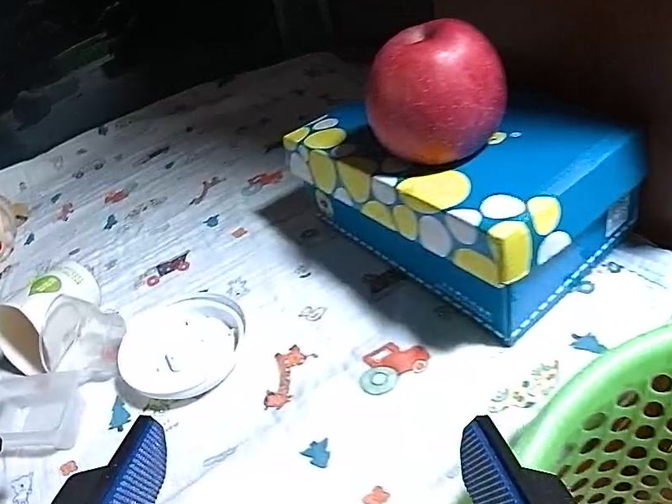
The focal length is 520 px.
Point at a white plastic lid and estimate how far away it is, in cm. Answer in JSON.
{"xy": [178, 348], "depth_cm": 35.6}
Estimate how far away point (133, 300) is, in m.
0.423
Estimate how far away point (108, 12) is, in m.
0.655
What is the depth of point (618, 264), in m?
0.306
